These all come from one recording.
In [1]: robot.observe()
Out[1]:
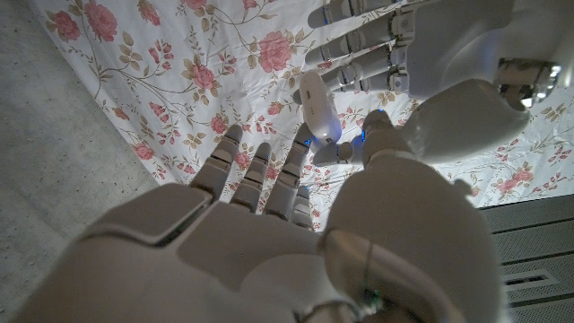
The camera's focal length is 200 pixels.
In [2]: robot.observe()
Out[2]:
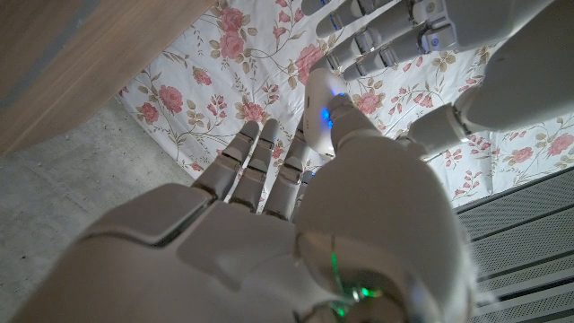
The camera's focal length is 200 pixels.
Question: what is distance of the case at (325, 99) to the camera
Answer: Roughly 12.8 cm.

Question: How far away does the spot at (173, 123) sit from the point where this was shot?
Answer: Close to 56.7 cm.

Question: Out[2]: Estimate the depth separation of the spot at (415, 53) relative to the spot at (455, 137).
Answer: Roughly 4.5 cm.

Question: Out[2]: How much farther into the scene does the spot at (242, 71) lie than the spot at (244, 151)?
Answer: Roughly 36.6 cm.

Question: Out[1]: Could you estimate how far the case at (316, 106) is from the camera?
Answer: Approximately 15.5 cm.

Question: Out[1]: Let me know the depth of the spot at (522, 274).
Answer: 131.6 cm from the camera.

